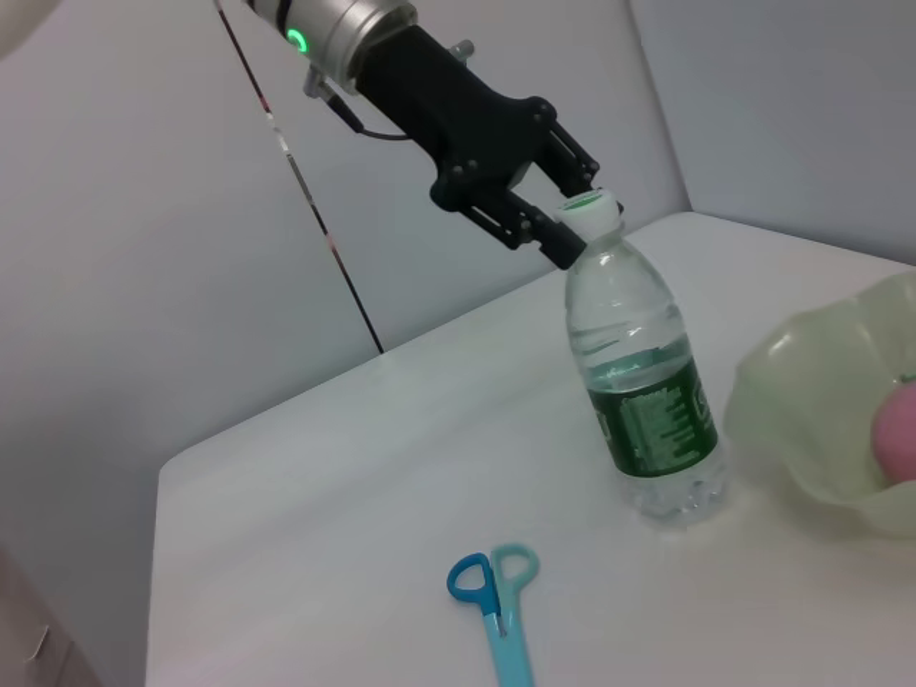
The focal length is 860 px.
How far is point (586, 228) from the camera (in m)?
0.418
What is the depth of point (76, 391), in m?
0.791
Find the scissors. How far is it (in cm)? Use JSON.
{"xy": [497, 597], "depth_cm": 46.6}
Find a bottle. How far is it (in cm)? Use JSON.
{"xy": [624, 322], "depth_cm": 42.7}
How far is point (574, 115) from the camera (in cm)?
85.4
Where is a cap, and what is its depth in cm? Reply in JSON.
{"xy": [590, 213], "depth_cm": 41.7}
